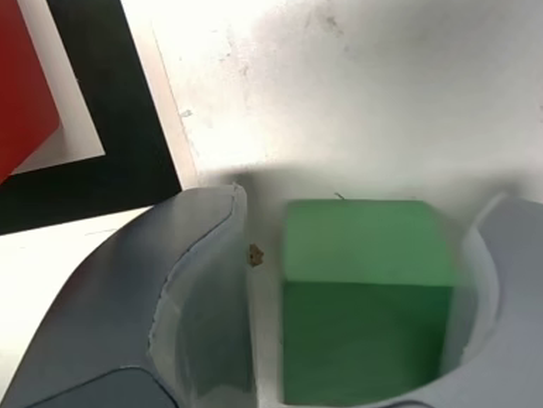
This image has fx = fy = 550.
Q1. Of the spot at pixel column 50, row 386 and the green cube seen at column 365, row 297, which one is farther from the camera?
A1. the green cube seen at column 365, row 297

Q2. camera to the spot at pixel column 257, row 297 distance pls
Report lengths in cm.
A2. approximately 17.3 centimetres

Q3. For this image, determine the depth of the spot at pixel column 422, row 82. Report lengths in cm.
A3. approximately 14.1 centimetres

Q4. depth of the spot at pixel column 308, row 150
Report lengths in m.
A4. approximately 0.150 metres

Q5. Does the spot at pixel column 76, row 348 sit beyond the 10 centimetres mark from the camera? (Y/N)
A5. N

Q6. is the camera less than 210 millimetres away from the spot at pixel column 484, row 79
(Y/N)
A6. Y

